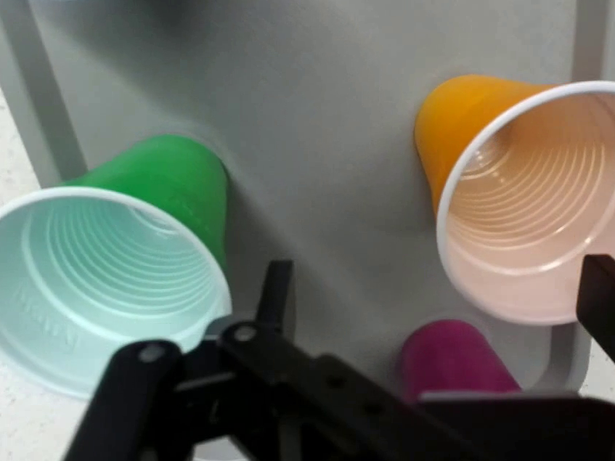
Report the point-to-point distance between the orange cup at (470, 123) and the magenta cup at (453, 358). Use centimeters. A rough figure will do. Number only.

16

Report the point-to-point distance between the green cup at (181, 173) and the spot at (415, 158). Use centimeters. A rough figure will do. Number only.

13

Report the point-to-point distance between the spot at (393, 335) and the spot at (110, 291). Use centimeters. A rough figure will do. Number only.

19

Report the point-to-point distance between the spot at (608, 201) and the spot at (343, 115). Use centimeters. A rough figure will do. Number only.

13

